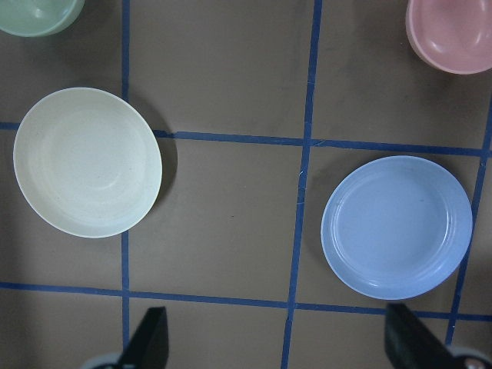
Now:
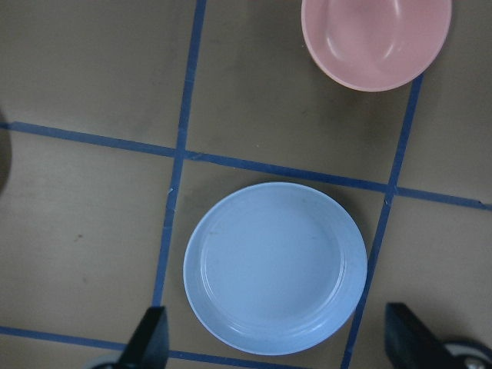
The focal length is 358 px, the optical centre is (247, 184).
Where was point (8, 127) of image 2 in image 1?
[173, 136]
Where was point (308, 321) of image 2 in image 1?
[422, 271]
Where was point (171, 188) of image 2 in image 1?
[301, 171]
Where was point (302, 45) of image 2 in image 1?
[401, 43]
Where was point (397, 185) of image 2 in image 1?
[490, 149]
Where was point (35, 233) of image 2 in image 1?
[197, 217]
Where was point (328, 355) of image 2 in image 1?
[440, 299]
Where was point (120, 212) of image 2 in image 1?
[262, 194]
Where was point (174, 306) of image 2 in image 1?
[309, 267]
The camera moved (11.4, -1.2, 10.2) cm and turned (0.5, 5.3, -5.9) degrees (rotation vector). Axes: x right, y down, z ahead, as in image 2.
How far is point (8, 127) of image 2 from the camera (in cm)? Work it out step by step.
Match in image 1: (173, 136)
Lens distortion: small
With the camera's turn undone = (173, 136) rotated by (-0.5, -5.3, 5.9) degrees = (143, 129)
Disparity in x = 143 - 8 = 135 px
Pixels from centre = 143 - 247 = -104 px
Depth = (focal length · move right - pixels from centre · move ahead) / disparity = (358 · 11.4 - (-104) · 10.2) / 135 = (4081.2 - (-1060.8)) / 135 = 5142 / 135 = 38.1 cm
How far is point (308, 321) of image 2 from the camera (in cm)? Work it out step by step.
Match in image 1: (422, 271)
Lens distortion: small
With the camera's turn undone = (422, 271) rotated by (-0.5, -5.3, 5.9) degrees = (374, 286)
Disparity in x = 374 - 308 = 66 px
Pixels from centre = 374 - 247 = 127 px
Depth = (focal length · move right - pixels from centre · move ahead) / disparity = (358 · 11.4 - 127 · 10.2) / 66 = (4081.2 - 1295.4) / 66 = 2785.8 / 66 = 42.2 cm
